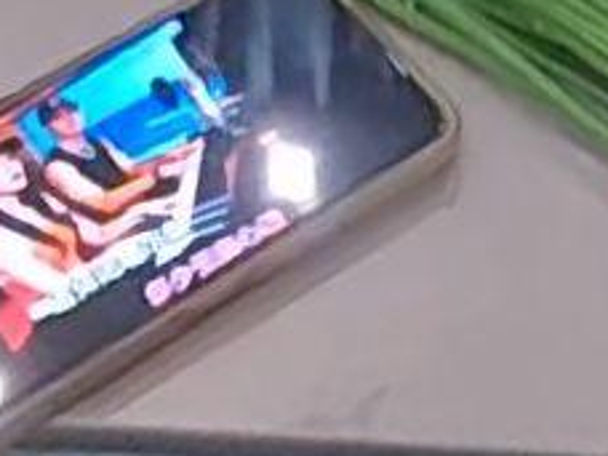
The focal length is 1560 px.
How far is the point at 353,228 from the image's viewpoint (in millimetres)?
384

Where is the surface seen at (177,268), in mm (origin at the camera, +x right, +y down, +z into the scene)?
(-30, 9, 372)

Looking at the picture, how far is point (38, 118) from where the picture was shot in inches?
15.44

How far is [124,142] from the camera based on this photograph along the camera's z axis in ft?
1.28

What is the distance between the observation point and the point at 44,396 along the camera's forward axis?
1.178 feet

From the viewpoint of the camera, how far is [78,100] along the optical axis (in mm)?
396

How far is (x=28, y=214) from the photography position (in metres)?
0.38

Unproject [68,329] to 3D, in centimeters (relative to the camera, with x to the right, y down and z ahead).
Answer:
(-5.4, 2.3, 36.5)

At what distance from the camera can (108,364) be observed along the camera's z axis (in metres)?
0.36

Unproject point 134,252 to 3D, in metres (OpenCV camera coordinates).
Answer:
(-0.040, 0.005, 0.374)

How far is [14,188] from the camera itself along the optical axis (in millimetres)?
384

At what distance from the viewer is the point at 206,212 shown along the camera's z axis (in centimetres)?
37.9
